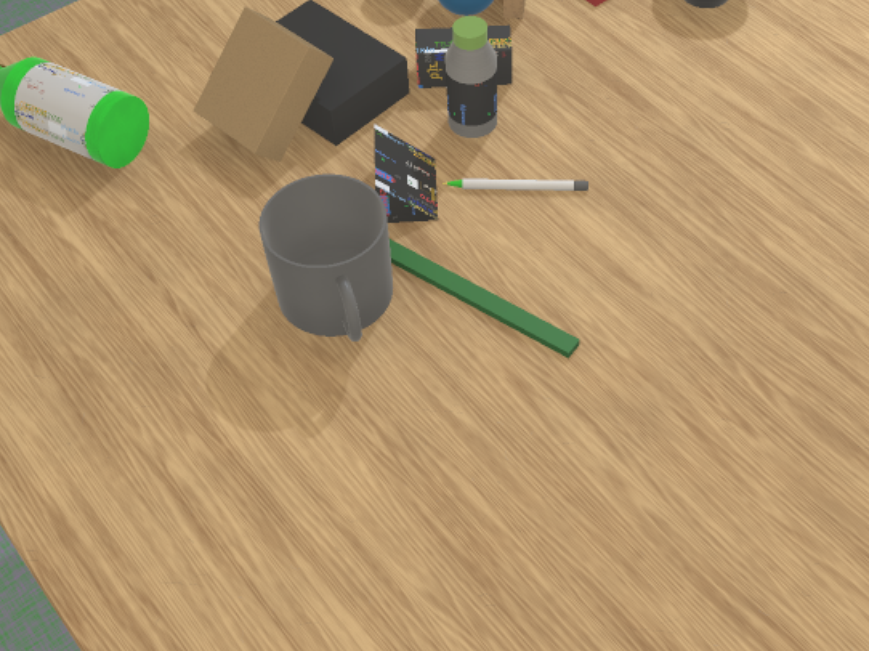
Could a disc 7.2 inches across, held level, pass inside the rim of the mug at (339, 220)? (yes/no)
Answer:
no
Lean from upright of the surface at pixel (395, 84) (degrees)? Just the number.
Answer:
0
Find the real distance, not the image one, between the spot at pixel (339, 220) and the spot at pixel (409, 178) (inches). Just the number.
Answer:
3.4
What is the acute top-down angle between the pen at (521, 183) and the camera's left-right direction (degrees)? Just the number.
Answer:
4
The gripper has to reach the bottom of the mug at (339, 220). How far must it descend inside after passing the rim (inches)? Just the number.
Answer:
3.3
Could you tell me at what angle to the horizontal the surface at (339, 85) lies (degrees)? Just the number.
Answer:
0
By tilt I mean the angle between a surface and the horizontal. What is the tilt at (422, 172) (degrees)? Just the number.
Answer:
42
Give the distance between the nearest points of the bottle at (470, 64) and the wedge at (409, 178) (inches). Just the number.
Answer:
1.5
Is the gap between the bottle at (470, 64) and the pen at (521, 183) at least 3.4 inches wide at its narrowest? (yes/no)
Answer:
no
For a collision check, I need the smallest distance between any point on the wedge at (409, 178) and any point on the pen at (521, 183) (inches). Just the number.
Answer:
0.3
